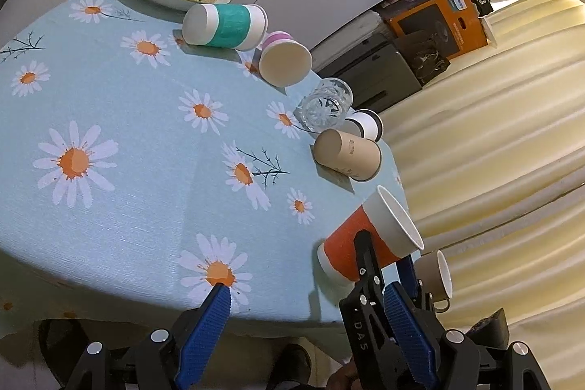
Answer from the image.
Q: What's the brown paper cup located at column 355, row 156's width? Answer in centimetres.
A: Approximately 5.5 centimetres.
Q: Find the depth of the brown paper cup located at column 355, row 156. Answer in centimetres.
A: Approximately 32.4 centimetres.
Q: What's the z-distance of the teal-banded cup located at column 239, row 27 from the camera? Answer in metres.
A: Approximately 0.222 metres.
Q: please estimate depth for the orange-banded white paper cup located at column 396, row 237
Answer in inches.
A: Approximately 8.1 inches.
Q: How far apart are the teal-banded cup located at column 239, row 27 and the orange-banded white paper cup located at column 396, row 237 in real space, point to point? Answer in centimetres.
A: Approximately 29.2 centimetres.
